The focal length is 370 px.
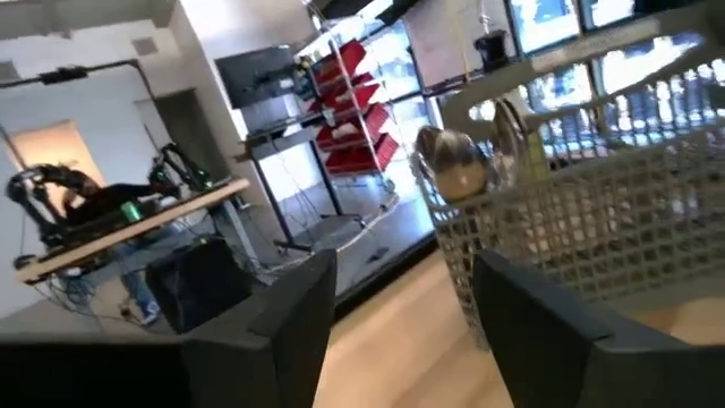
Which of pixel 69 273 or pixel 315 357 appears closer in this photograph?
pixel 315 357

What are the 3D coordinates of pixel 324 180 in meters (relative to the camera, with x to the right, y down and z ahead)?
(-0.350, -0.226, 3.110)

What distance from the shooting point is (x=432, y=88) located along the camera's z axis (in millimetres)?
3499

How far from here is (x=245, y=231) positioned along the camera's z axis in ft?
8.721

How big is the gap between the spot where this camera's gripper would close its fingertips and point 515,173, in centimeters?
18.1

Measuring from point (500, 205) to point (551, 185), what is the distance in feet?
0.122

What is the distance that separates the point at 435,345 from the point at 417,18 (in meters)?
3.449

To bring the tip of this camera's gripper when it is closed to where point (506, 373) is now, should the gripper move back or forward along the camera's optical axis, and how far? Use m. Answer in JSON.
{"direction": "back", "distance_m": 0.030}

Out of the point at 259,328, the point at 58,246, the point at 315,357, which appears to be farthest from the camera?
the point at 58,246

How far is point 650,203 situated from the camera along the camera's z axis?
0.257m

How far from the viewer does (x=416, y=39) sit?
3.367 metres

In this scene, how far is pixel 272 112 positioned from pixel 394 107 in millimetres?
1548

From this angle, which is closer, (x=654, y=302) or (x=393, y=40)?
(x=654, y=302)

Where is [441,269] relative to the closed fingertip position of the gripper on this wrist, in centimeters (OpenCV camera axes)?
(8.6, 6.0, 35.9)

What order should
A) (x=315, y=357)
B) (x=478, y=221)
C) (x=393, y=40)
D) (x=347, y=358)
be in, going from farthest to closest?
(x=393, y=40), (x=347, y=358), (x=478, y=221), (x=315, y=357)

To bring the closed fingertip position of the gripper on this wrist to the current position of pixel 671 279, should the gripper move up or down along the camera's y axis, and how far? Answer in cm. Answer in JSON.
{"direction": "down", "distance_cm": 3.5}

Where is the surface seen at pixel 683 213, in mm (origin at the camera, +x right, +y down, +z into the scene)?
(227, 4, 260)

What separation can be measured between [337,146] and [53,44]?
9.408ft

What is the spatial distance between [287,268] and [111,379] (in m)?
2.682

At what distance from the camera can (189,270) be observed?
2.163 metres

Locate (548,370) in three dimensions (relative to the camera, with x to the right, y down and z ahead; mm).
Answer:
(32, 28, 64)

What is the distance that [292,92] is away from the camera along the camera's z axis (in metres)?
2.567

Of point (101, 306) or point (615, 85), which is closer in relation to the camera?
point (615, 85)

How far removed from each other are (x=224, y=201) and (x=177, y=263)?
0.556 meters

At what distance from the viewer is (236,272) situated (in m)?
2.310

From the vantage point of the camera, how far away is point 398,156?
3796 millimetres

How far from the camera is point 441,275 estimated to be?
1.486ft
